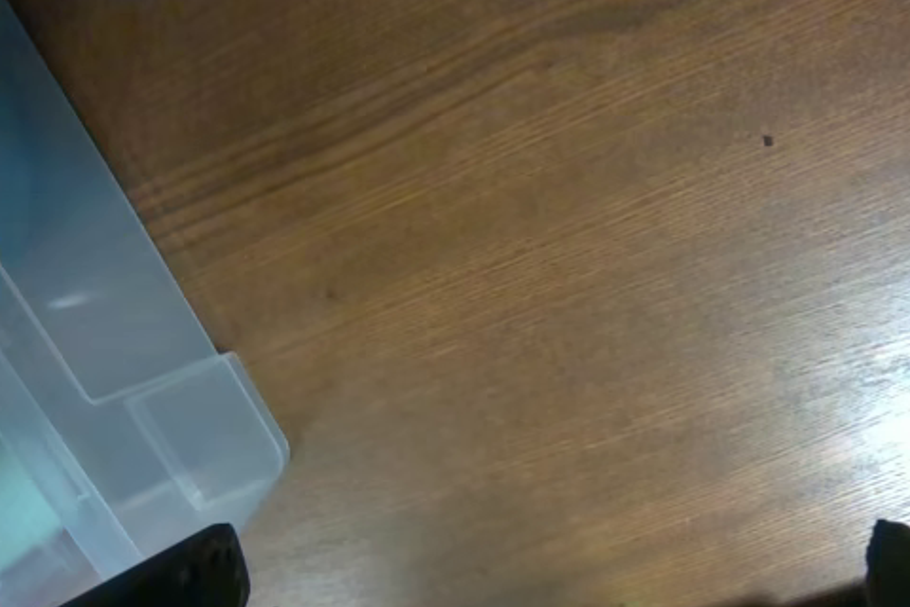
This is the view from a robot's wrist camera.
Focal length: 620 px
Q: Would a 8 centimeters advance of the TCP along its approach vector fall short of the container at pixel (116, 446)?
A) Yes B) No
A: A)
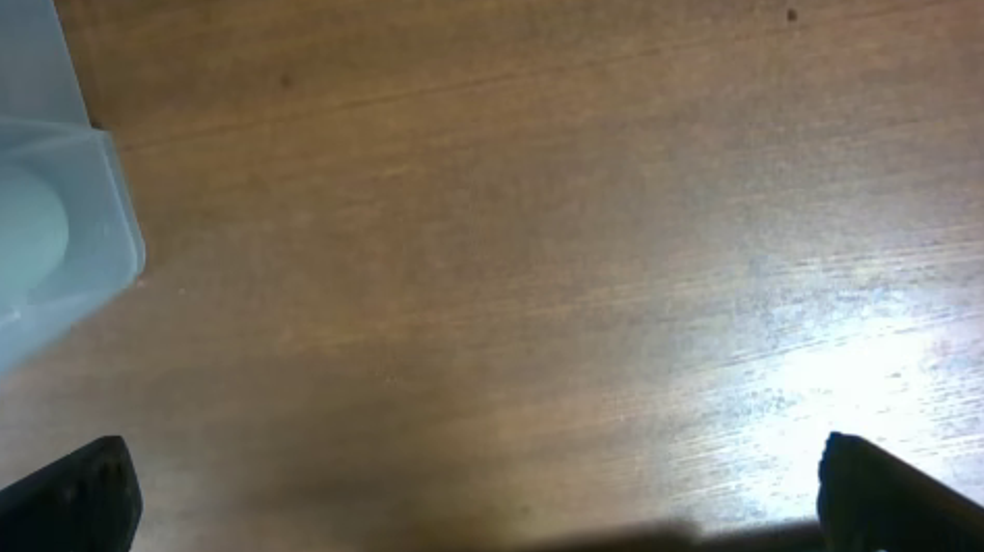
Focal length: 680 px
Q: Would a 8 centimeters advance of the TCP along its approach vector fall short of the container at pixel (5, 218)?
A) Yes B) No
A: A)
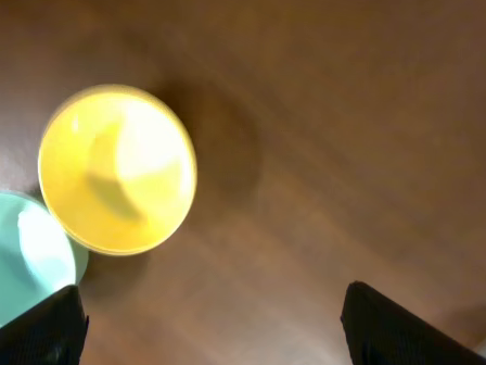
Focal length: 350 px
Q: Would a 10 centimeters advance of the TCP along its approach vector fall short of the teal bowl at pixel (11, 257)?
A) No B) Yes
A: B)
